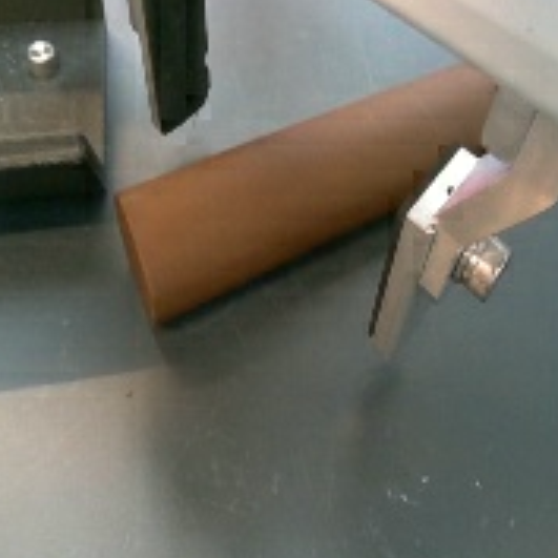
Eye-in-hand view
Point (x=357, y=174) and point (x=168, y=477): which one is nearer to the camera? Reply in plain English.
Point (x=168, y=477) is in front.
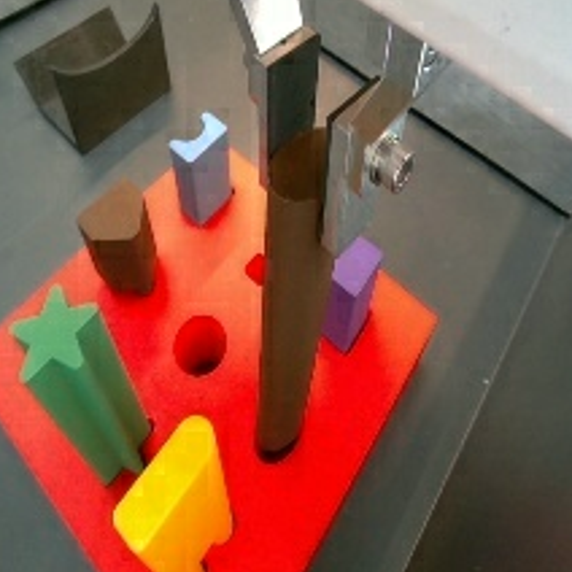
Point (x=478, y=570) and point (x=201, y=47): which one is nearer to the camera? Reply in plain English.
Point (x=478, y=570) is in front.
